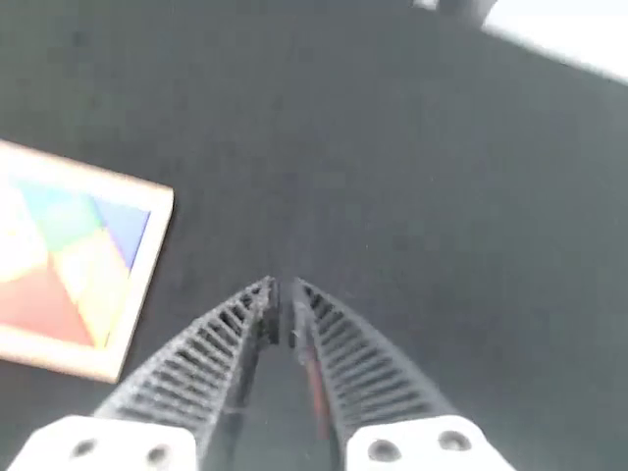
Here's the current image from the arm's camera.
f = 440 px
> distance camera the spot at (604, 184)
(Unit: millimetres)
412
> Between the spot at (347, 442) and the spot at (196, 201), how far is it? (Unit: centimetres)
26.9
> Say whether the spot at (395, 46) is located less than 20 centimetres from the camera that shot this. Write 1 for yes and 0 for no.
0
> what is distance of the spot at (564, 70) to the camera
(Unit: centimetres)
45.2
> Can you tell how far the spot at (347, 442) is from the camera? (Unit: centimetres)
7.6
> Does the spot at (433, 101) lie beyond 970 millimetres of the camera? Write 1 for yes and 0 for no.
0
